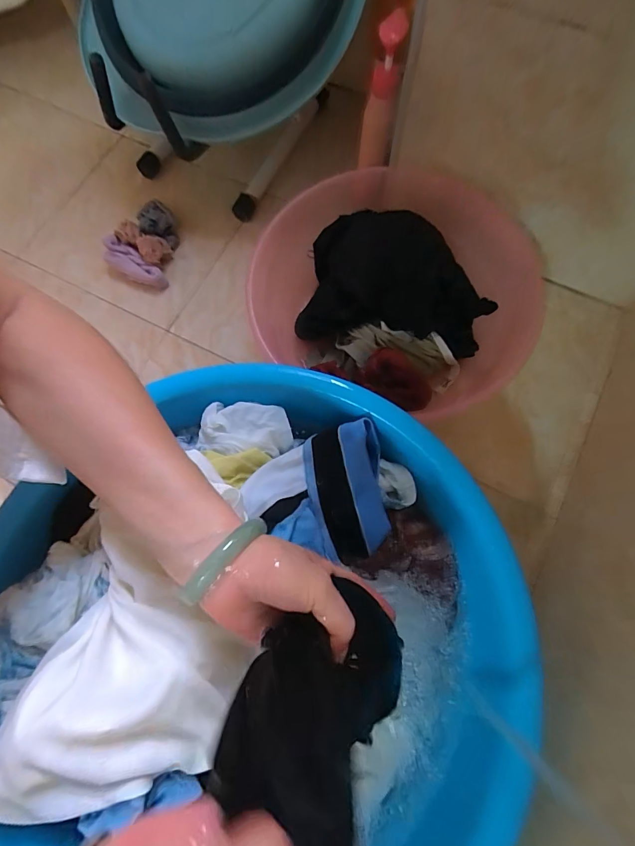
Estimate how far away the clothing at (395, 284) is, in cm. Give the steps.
Opposite edges: (301, 311), (496, 310)
Actual size ≈ 27.6 cm
Apparent size = √((496 − 301)² + (311 − 310)²) = 195 px
Focal length ≈ 390 px
Distance from the camera = focal length × actual size / apparent size = 390 × 27.6 / 195 = 55.2 cm
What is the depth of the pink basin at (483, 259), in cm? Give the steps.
Opposite edges: (246, 293), (545, 293)
Actual size ≈ 41.5 cm
Apparent size = 545 − 246 = 299 px
Distance from the camera = focal length × actual size / apparent size = 390 × 41.5 / 299 = 54.1 cm
